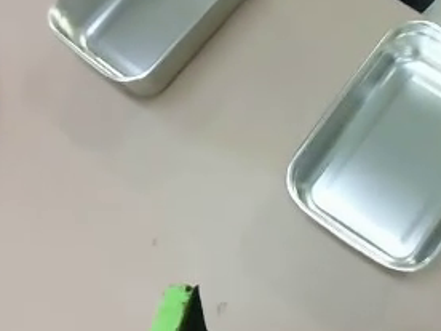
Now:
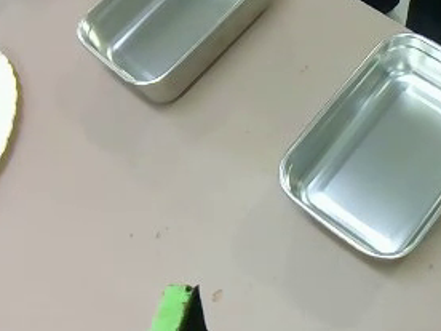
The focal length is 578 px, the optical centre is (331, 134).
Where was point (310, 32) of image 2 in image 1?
[306, 13]
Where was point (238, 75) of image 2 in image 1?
[229, 63]
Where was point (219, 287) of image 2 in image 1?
[224, 299]
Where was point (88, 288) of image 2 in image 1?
[80, 305]
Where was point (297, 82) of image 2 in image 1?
[295, 69]
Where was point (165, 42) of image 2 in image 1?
[145, 26]
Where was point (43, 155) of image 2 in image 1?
[18, 158]
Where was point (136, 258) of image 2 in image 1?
[130, 270]
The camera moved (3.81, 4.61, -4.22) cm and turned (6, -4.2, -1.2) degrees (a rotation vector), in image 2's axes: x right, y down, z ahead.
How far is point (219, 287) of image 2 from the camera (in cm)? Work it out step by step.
In image 1: (224, 299)
Lens distortion: too large to triangulate
Depth ≈ 47.5 cm
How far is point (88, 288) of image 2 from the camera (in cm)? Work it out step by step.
In image 1: (80, 305)
Lens distortion: too large to triangulate
Depth ≈ 48.0 cm
